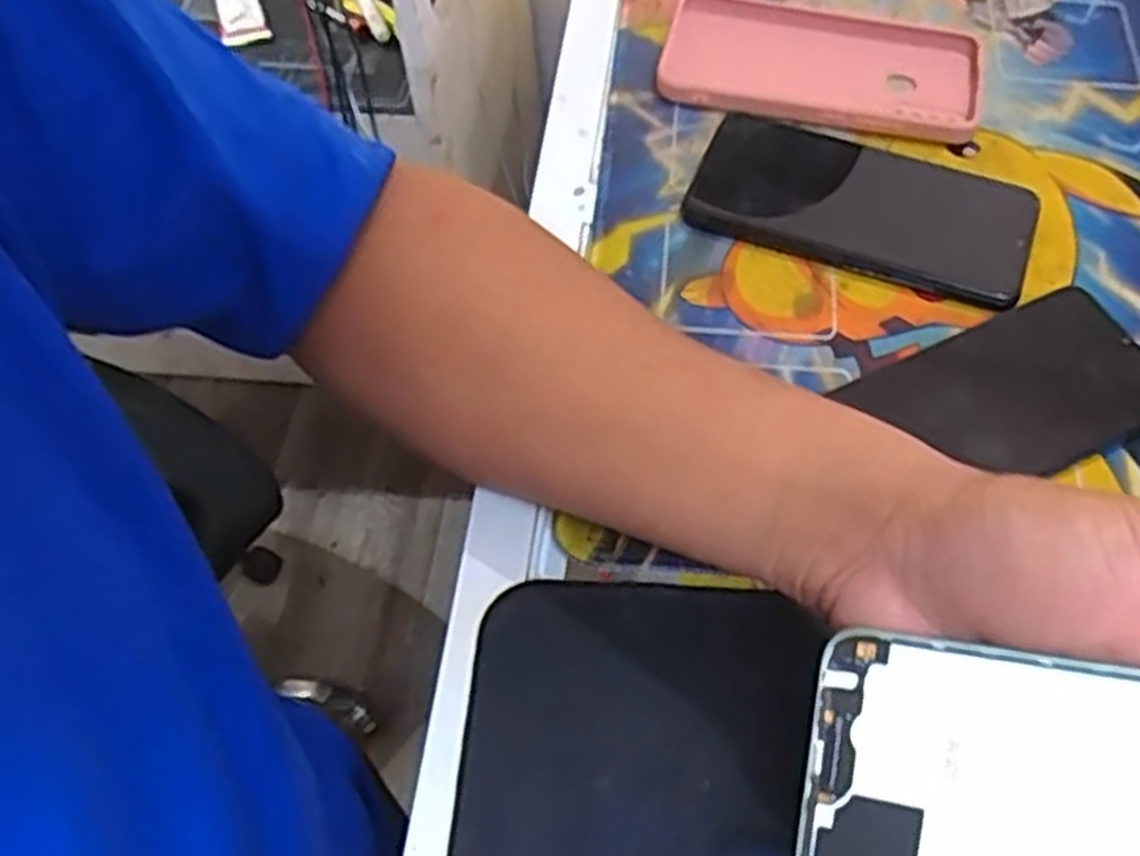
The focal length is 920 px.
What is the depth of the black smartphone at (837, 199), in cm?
44.0
